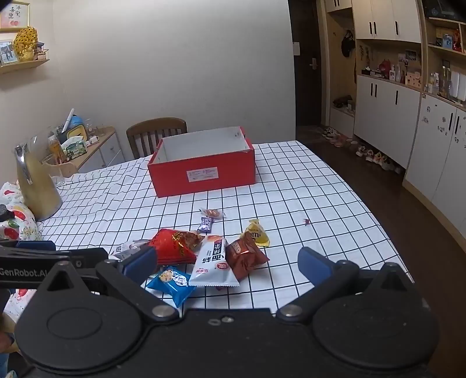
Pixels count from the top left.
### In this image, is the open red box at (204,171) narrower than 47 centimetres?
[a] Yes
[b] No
[a] Yes

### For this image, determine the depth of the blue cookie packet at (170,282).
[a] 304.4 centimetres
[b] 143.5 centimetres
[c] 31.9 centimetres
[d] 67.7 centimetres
[c] 31.9 centimetres

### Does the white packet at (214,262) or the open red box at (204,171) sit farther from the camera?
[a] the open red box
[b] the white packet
[a] the open red box

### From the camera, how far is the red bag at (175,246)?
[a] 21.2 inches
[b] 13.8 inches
[b] 13.8 inches

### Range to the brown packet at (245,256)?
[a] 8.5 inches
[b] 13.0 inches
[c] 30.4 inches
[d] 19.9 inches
[b] 13.0 inches

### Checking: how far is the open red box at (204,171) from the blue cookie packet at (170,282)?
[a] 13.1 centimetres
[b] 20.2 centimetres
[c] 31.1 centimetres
[c] 31.1 centimetres

